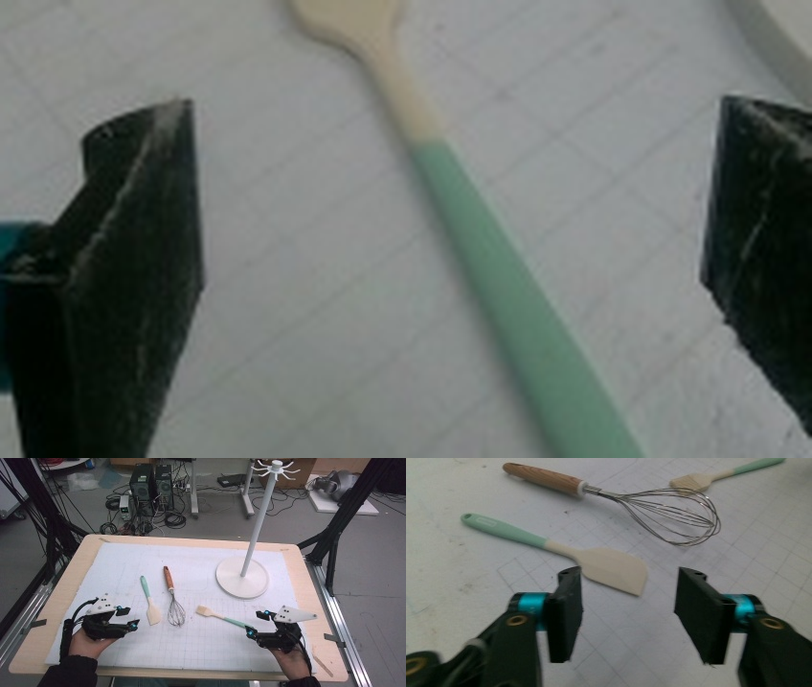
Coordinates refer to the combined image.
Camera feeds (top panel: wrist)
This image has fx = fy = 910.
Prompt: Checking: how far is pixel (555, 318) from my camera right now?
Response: 7.7 in

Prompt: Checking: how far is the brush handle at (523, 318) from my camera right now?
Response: 7.7 in

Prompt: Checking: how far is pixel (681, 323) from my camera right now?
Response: 7.9 in

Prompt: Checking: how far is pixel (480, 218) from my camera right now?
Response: 8.4 in

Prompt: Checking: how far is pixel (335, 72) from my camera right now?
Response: 9.7 in

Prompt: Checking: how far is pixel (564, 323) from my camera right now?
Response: 7.9 in

